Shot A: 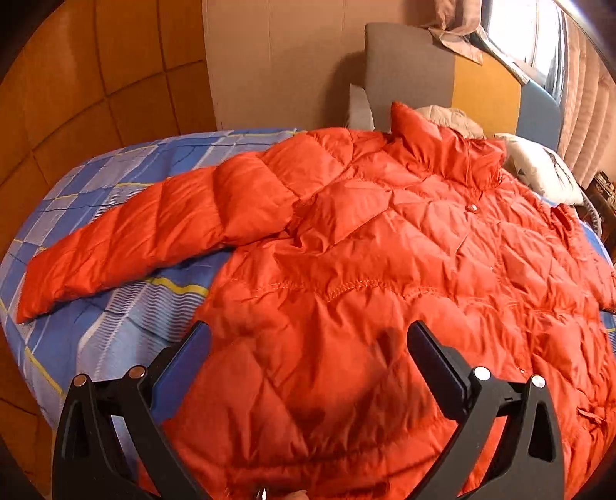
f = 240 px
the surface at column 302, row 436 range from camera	4.1 inches.
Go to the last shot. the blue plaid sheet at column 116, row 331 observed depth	6.0 inches.
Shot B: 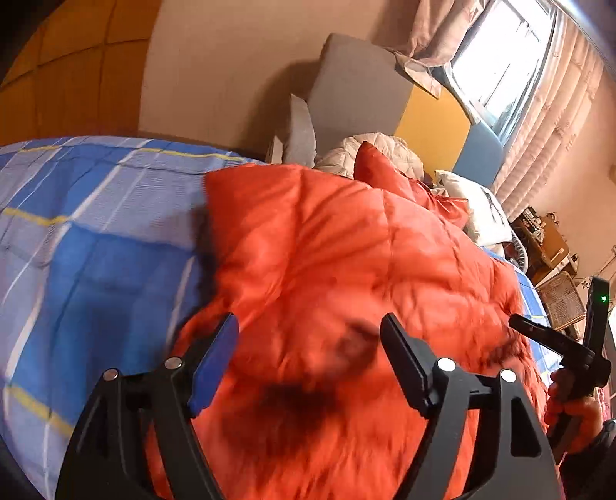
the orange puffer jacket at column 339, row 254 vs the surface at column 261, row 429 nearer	The surface at column 261, row 429.
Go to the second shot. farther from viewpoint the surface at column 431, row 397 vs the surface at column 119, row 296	The surface at column 119, row 296.
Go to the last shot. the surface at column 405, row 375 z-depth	3.2 inches.
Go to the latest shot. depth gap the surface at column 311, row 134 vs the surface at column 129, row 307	16.2 inches.
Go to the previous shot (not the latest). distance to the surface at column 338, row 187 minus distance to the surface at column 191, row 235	1.8 inches.
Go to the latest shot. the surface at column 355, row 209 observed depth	6.3 inches.
